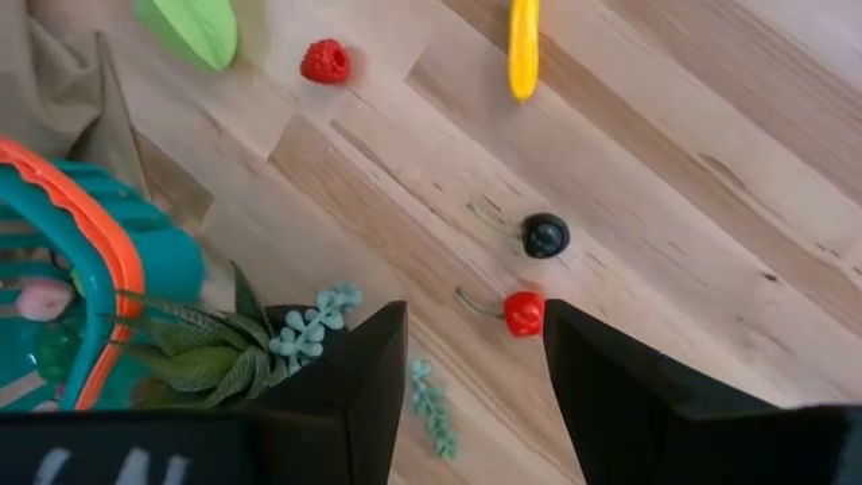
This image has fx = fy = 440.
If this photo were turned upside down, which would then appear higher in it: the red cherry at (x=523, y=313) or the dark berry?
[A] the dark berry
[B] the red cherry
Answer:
[B]
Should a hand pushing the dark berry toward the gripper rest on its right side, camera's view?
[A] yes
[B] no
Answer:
[A]
